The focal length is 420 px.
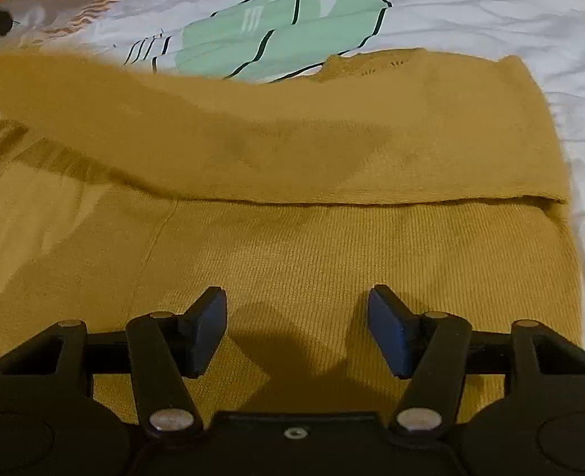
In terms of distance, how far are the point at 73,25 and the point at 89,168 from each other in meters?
0.491

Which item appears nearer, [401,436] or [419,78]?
[401,436]

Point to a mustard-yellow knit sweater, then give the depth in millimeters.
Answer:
(292, 247), 179 millimeters

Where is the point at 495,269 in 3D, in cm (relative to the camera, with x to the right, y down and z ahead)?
(7.8, 1.3, 14.9)

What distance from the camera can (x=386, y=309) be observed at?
0.111 m

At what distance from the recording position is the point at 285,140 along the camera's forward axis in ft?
0.740

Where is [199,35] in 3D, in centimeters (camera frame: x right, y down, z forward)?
(-9.8, -20.8, 39.4)

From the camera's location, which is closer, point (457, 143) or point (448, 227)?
point (448, 227)

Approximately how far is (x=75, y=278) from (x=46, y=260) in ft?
0.097

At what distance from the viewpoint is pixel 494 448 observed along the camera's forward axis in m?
0.049

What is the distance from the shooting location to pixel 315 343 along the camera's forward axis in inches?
5.75

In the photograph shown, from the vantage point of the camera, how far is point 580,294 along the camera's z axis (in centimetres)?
13.3

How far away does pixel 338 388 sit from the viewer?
13.3cm

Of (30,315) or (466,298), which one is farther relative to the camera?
(30,315)

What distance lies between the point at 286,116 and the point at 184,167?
0.068 metres

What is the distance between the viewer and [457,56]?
258mm

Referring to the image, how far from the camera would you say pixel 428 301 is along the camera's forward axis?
0.483ft

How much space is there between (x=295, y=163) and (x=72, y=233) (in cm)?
13.2
